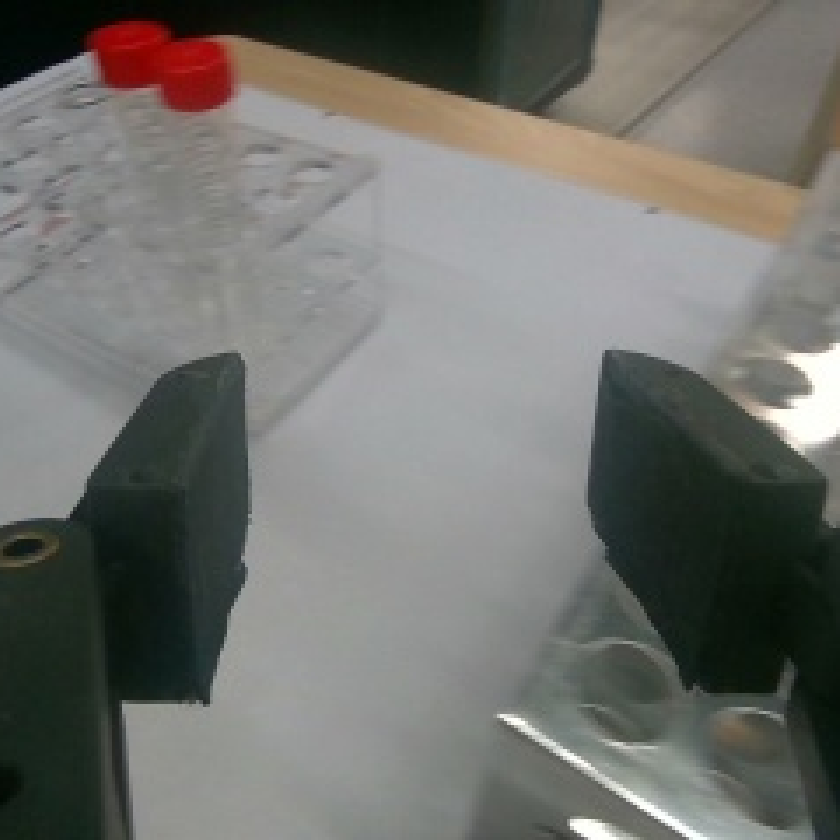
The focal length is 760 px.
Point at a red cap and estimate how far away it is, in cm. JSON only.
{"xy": [127, 43], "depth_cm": 20.2}
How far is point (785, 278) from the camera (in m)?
0.207
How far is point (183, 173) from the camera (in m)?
0.220
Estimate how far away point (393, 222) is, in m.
0.373
